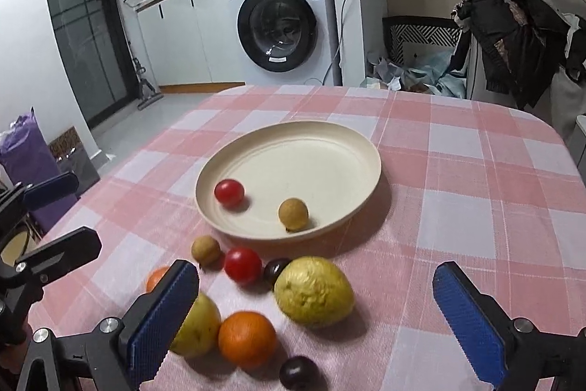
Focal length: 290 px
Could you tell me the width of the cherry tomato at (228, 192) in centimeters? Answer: Roughly 3.0cm.
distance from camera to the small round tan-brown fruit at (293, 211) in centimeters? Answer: Roughly 24.8cm.
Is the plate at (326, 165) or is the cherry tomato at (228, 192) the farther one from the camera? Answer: The plate.
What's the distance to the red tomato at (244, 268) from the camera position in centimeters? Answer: Roughly 20.9cm.
